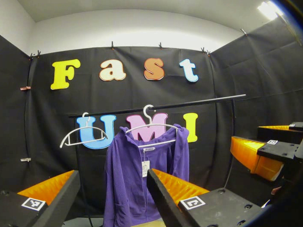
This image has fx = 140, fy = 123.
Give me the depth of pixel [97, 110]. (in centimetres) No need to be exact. 106
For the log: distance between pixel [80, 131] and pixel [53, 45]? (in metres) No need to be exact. 1.43
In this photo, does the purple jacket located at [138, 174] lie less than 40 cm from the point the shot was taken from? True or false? false
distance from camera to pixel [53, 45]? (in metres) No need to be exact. 1.27
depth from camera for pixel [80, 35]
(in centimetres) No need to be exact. 139
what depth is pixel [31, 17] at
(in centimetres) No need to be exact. 99
